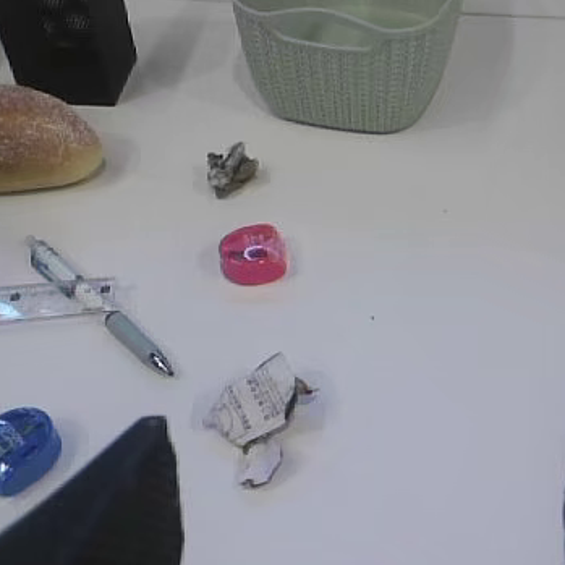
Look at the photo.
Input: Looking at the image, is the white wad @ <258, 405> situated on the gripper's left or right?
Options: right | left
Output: left
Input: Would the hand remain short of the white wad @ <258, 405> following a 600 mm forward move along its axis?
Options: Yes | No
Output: No
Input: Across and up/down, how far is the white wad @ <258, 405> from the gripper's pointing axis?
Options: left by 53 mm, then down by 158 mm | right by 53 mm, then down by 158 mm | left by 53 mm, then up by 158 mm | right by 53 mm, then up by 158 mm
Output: left by 53 mm, then down by 158 mm
